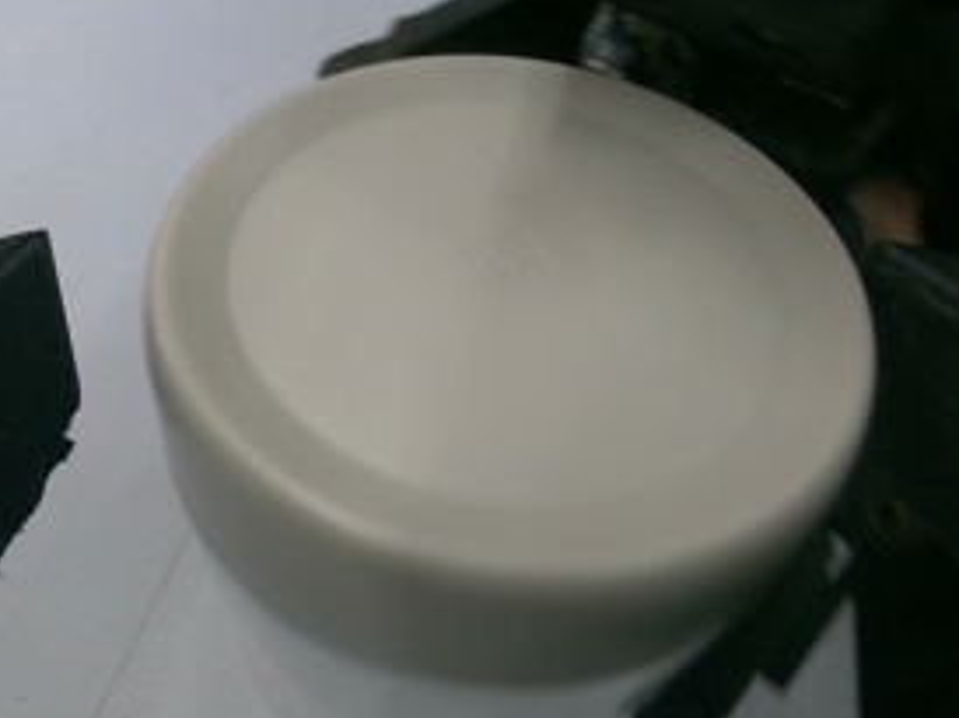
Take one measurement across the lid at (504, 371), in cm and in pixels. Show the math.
Real span ≈ 6.7 cm
Endpoints: (155, 371), (869, 371)
Span in pixels = 869 − 155 = 714 px
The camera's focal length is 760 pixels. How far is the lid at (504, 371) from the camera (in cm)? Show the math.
Distance from the camera = focal length × real span ÷ span in pixels = 760 × 6.7 ÷ 714 = 7.1 cm
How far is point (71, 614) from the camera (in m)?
0.222
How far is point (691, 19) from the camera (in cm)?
10.5
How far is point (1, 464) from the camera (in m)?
0.073
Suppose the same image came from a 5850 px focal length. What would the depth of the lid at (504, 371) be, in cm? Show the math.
Distance from the camera = focal length × real span ÷ span in pixels = 5850 × 6.7 ÷ 714 = 54.9 cm
